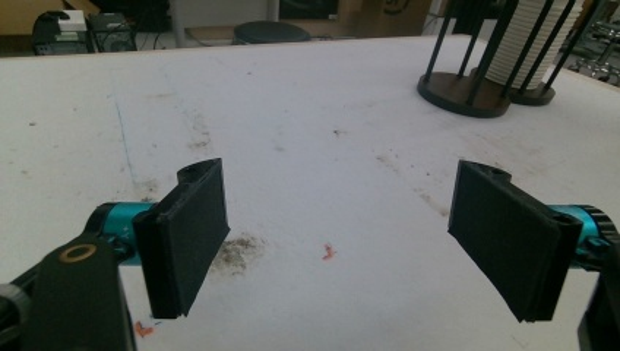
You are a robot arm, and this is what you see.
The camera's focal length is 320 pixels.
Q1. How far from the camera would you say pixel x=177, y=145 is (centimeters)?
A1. About 25.0 cm from the camera.

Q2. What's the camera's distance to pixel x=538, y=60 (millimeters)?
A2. It's 372 mm away.

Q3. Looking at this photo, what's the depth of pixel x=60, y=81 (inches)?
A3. 12.3 in from the camera.

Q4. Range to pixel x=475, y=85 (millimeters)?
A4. About 339 mm.

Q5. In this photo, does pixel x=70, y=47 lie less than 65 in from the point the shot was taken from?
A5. Yes

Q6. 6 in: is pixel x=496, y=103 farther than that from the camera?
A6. Yes

